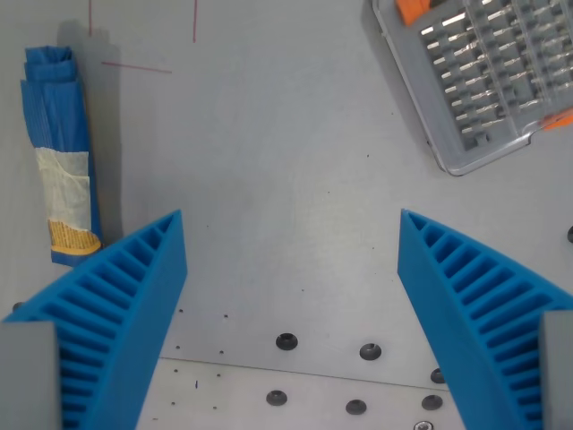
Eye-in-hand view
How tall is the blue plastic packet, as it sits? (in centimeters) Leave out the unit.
3.6
